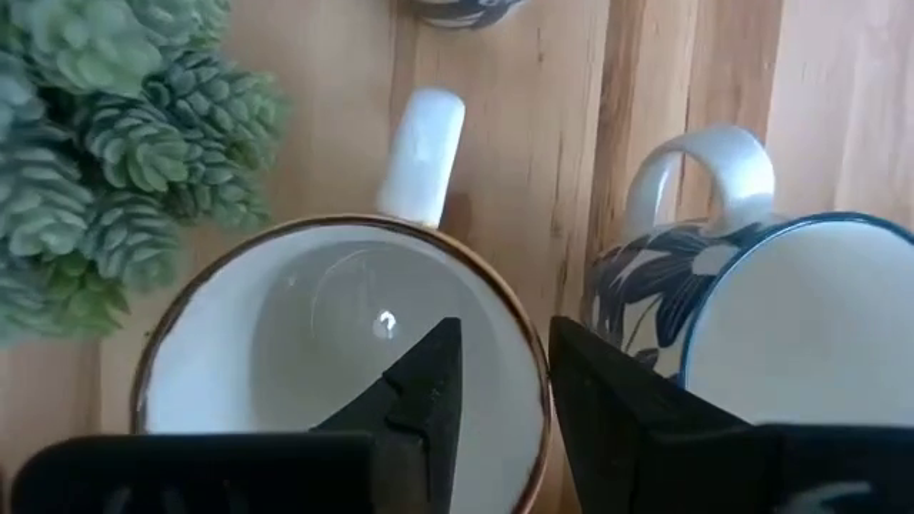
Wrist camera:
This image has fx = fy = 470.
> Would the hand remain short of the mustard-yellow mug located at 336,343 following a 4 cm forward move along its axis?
No
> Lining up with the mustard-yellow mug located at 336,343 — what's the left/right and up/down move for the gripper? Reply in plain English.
Pointing the fingers straight at the mustard-yellow mug located at 336,343 calls for a shift of 4.7 cm left and 1.4 cm down.
